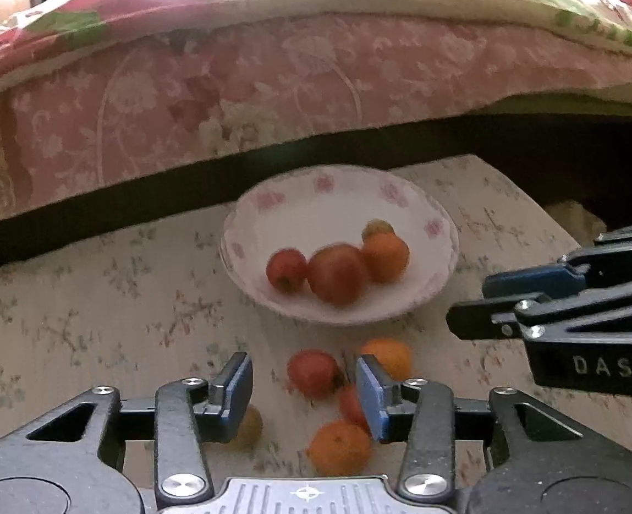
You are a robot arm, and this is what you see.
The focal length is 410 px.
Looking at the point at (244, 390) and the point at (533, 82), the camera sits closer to the point at (244, 390).
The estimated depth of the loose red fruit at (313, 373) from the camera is 23cm.
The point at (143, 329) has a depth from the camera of 28cm.
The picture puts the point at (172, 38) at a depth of 30cm.
